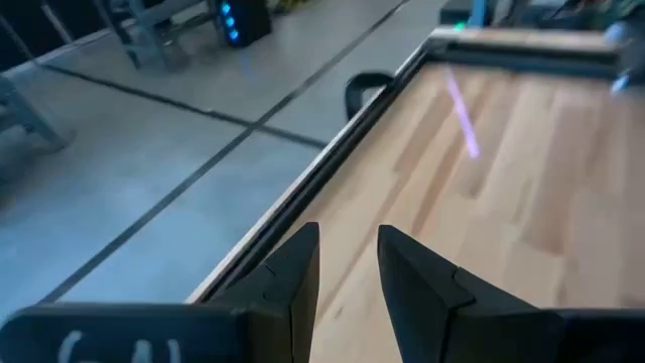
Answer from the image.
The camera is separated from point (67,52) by 3.96 m.
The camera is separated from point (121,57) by 3.77 m.
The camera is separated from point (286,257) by 0.08 m.
